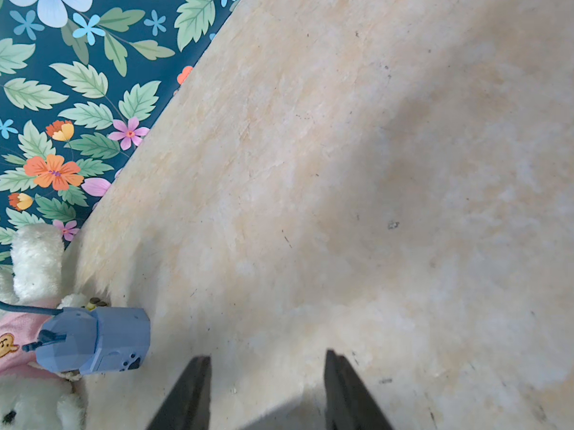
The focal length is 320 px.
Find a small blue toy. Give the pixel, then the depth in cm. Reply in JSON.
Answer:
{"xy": [106, 343], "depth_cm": 31.4}

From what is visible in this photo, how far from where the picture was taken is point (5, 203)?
49.0cm

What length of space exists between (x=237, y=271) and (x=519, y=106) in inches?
9.08

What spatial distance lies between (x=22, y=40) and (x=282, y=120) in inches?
13.45

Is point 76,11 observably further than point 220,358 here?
Yes

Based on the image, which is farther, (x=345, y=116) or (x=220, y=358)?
(x=220, y=358)

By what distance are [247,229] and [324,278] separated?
0.09m

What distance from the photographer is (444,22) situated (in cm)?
23.0

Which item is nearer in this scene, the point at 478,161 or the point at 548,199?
the point at 548,199

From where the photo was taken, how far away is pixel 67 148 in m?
0.47

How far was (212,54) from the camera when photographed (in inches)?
16.23

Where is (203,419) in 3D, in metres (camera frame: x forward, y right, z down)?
(0.115, -0.029, 0.066)

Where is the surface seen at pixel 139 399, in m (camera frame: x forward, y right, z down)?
(0.342, -0.158, 0.181)

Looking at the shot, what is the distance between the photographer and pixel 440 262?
20.0 cm

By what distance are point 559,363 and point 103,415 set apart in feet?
1.42

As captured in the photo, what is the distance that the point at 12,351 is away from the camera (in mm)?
403

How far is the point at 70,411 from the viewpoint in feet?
1.29

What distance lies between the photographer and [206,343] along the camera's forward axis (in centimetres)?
30.0
